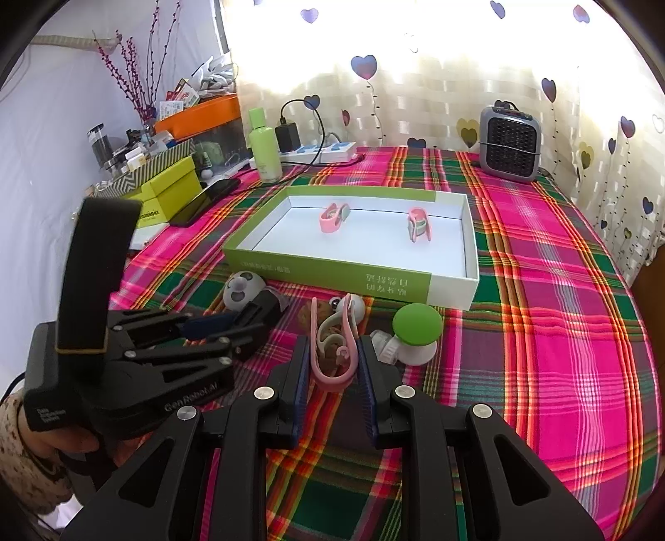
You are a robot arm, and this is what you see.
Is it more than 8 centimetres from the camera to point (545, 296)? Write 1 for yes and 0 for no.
1
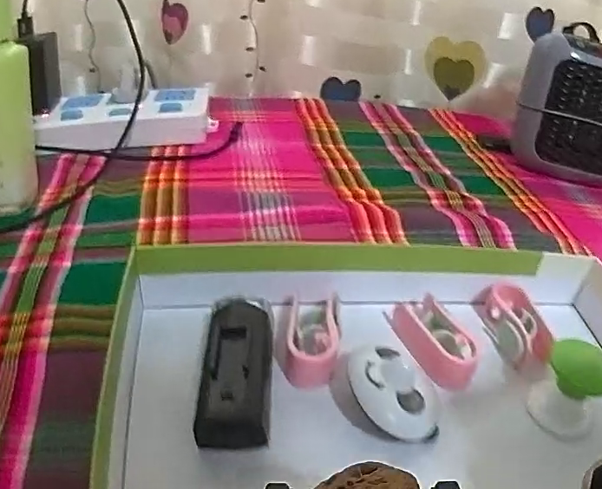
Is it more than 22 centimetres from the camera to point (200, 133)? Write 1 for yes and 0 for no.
1
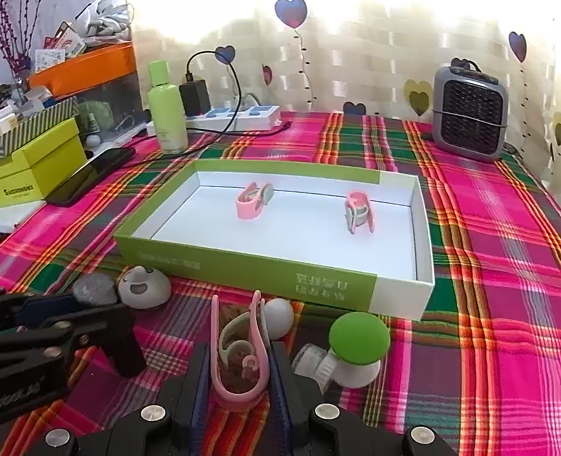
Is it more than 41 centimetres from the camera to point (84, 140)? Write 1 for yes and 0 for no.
1
